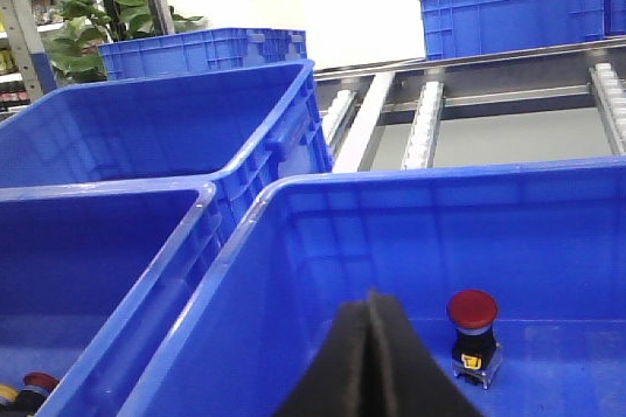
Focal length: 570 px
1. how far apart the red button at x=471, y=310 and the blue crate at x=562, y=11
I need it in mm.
1063 millimetres
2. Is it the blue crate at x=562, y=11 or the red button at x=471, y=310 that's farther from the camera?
the blue crate
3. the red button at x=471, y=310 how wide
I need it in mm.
37 millimetres
